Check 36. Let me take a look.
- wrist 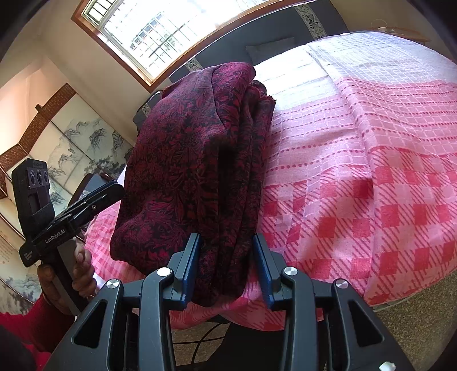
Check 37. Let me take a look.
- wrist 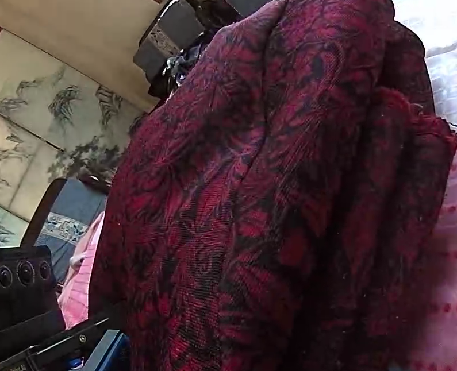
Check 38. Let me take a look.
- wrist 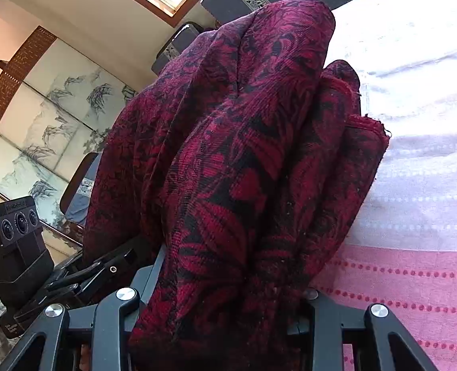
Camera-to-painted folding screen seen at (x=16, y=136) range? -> 1438 millimetres
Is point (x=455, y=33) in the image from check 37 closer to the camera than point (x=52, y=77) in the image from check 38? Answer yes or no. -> yes
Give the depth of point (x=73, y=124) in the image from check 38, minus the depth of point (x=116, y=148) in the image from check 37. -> -447 millimetres
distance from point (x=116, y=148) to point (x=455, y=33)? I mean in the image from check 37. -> 2139 millimetres
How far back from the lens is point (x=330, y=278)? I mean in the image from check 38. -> 140 millimetres
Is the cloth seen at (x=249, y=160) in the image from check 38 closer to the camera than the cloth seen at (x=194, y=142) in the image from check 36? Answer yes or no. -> yes
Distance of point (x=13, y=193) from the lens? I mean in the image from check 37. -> 1887 millimetres
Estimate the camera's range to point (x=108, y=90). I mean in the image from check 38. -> 1767 millimetres
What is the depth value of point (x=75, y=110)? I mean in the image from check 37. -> 2019 millimetres
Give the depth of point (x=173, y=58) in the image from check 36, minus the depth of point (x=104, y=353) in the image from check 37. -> 1260 millimetres
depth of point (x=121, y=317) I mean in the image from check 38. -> 67 millimetres
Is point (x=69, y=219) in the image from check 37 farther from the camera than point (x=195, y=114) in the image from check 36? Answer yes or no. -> yes
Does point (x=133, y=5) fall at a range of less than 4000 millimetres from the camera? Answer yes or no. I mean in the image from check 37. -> yes
